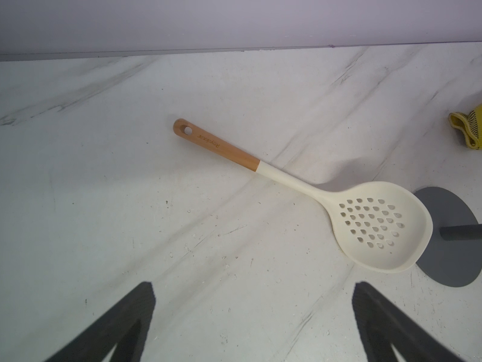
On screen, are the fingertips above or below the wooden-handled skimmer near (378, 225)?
below
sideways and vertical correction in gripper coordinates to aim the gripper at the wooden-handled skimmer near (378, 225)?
16.8 cm right, then 9.2 cm down
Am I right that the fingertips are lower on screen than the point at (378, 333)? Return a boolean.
false
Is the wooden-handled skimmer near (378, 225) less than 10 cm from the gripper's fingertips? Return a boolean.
false
